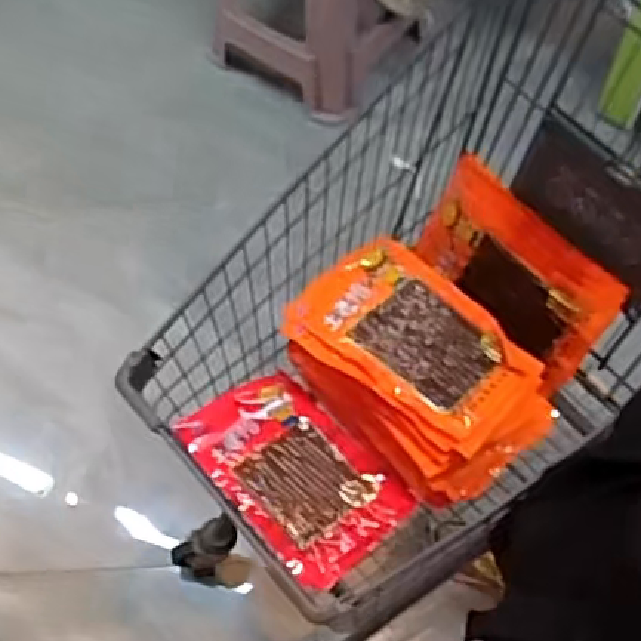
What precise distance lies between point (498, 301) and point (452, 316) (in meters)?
0.09

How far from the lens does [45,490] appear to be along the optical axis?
151.8 centimetres

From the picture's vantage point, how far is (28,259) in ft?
5.60

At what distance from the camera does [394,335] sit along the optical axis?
1.06 meters

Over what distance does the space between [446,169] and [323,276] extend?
8.84 inches

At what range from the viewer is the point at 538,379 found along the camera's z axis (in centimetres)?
108.7

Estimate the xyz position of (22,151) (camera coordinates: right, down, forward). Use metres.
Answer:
(-0.628, -0.345, 1.907)

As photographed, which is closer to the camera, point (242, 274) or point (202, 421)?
point (242, 274)

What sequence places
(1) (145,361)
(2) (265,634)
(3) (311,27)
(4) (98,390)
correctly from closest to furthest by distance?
(1) (145,361)
(2) (265,634)
(4) (98,390)
(3) (311,27)

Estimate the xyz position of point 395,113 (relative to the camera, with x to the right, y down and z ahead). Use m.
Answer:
(0.083, -0.226, 1.043)

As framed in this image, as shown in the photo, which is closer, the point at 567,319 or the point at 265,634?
the point at 567,319

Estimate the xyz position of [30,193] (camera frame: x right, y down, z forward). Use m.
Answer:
(-0.616, -0.260, 1.902)

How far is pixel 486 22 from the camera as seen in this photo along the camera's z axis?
1.09 m

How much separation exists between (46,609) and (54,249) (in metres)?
0.70

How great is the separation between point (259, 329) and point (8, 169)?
1.05m

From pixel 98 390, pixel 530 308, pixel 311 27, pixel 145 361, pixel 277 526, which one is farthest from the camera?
pixel 311 27

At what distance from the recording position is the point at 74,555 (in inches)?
56.71

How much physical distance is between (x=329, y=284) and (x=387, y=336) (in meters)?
0.10

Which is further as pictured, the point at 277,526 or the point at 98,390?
the point at 98,390

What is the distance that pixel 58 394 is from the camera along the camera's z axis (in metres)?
1.62

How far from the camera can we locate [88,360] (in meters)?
1.64

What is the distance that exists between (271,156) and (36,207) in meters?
0.51

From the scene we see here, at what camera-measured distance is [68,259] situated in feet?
5.60
